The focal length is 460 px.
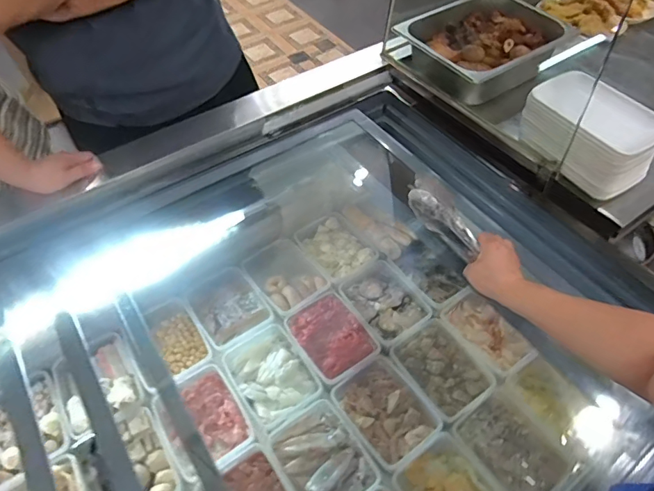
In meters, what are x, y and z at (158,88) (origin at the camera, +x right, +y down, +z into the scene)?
(-0.317, -0.297, 0.903)

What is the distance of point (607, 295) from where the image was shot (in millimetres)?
711

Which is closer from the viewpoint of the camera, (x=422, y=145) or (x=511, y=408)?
(x=511, y=408)

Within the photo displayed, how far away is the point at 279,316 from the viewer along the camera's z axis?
0.942 meters

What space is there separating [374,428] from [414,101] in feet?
2.223

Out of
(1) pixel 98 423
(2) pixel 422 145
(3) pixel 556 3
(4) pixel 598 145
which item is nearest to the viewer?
(1) pixel 98 423

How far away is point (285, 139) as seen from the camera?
958 millimetres

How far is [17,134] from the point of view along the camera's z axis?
3.087ft

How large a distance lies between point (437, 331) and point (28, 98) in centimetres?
118.1

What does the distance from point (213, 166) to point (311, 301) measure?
0.333 meters

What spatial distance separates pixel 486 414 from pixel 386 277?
340 mm

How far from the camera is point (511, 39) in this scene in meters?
1.002

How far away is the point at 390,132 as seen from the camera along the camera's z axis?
1.000 meters

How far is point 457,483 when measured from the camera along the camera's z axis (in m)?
0.766

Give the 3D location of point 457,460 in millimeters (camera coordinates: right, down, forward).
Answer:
(228, 374, 781)

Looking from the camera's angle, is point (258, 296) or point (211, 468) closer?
point (211, 468)

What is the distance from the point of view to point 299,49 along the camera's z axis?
273.8cm

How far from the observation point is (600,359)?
0.499 meters

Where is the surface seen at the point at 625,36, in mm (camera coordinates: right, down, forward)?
(775, -542, 1126)

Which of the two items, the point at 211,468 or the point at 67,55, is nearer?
the point at 211,468

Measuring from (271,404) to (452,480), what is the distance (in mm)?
345

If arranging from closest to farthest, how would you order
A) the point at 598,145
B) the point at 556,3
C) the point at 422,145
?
the point at 598,145 → the point at 422,145 → the point at 556,3

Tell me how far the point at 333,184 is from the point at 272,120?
0.191 metres
